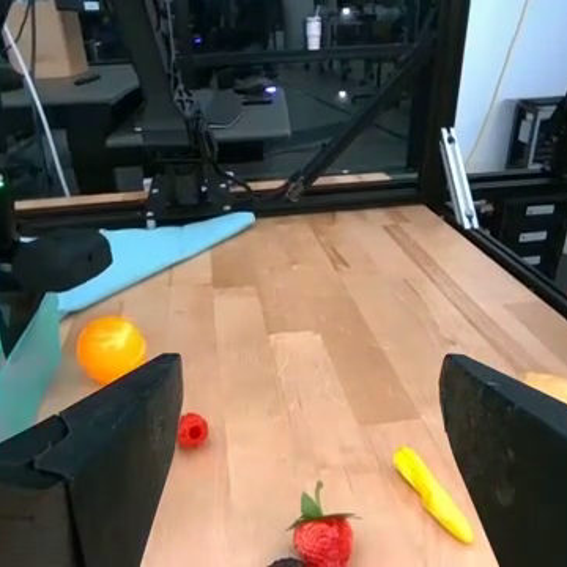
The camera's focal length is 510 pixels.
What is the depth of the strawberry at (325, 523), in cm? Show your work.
Physical size ≈ 2.9 cm
Edges: (295, 522), (350, 525)
Size in the image = √((350 - 295)² + (525 - 522)²) = 55 px
Distance from the camera = focal length × physical size / size in the image = 510 × 2.9 / 55 = 26.9 cm
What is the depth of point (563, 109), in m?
0.787
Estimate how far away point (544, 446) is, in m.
0.071
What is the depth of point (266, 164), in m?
1.017
